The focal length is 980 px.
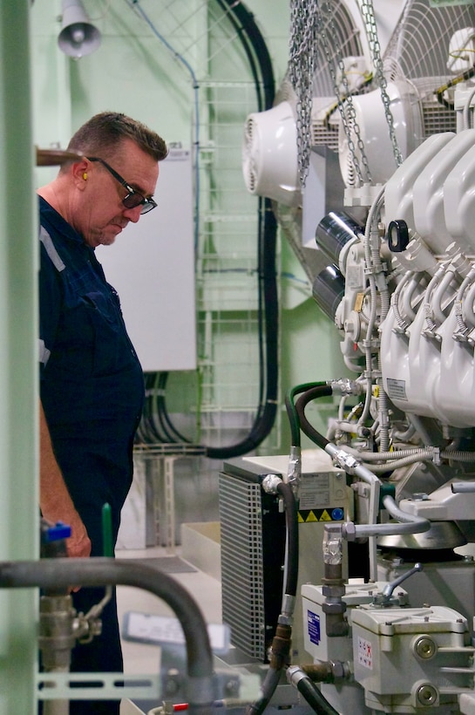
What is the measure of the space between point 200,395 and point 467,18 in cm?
272

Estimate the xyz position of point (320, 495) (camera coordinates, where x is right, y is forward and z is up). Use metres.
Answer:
(0.28, 3.29, -0.46)

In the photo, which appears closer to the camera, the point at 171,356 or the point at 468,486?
the point at 468,486

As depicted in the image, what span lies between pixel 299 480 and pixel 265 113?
2.41 meters

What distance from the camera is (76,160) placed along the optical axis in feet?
3.44

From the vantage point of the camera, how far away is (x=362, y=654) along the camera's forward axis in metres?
2.48

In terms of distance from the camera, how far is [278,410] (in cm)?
607

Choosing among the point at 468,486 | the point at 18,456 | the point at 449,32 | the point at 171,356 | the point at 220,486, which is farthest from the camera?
the point at 171,356

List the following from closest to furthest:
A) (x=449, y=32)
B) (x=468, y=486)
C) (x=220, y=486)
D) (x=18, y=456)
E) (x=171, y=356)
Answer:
(x=18, y=456)
(x=468, y=486)
(x=220, y=486)
(x=449, y=32)
(x=171, y=356)

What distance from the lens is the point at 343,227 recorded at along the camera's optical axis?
12.3ft

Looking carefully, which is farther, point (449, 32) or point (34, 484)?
point (449, 32)

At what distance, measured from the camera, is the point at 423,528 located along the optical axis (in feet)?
8.41

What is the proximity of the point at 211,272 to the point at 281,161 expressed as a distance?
4.54 ft

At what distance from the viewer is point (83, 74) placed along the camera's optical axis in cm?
586

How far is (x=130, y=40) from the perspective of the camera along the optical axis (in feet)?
19.3

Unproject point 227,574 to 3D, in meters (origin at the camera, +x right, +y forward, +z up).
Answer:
(-0.04, 3.54, -0.78)

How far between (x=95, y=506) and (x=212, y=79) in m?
4.29

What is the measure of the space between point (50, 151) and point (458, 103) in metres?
2.34

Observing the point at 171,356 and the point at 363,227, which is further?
the point at 171,356

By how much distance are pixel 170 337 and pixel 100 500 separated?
3.59m

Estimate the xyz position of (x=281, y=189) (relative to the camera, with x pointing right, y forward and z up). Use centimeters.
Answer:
(22, 492, 84)

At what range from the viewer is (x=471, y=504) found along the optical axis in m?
2.87

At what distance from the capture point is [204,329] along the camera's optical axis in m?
6.07
